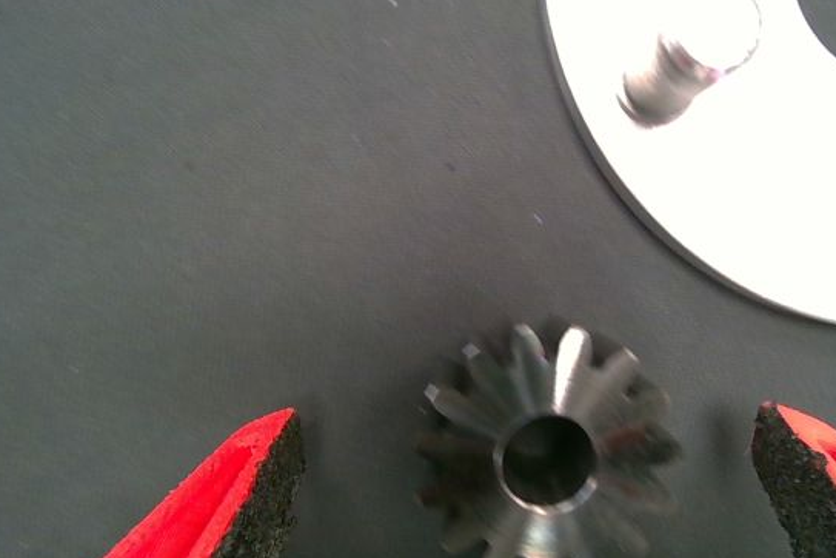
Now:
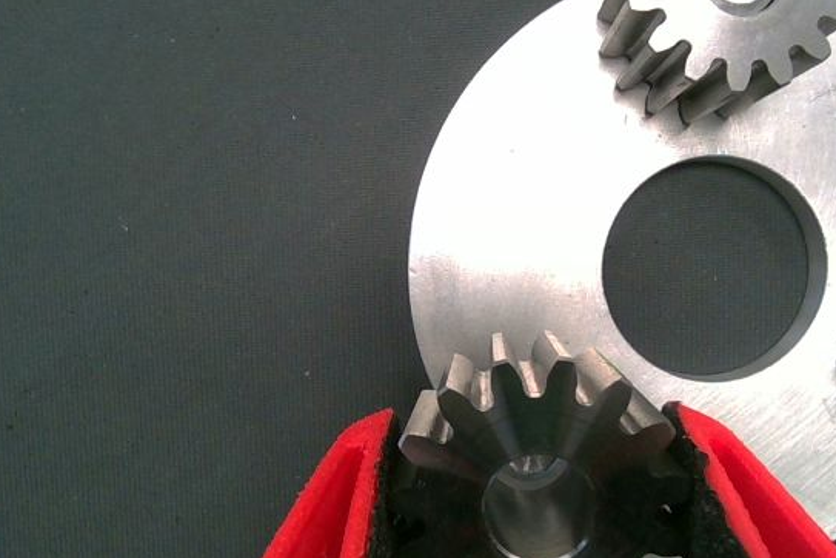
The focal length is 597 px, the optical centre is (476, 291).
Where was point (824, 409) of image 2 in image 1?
out of view
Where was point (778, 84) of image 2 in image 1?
out of view
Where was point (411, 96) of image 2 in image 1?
out of view
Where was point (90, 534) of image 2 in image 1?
[85, 169]
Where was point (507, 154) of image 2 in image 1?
out of view
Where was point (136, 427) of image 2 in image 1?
[169, 41]
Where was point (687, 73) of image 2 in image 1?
out of view
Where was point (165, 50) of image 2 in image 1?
out of view
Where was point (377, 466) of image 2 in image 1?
on the gripper
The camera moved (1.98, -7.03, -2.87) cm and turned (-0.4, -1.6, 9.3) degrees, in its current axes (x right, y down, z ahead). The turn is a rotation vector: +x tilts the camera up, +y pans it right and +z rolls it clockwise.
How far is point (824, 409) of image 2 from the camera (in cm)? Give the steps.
Match in image 1: out of view, so can't triangulate
Depth ~ 13.3 cm
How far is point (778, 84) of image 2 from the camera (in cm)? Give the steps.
Match in image 1: out of view, so can't triangulate
Depth ~ 10.3 cm
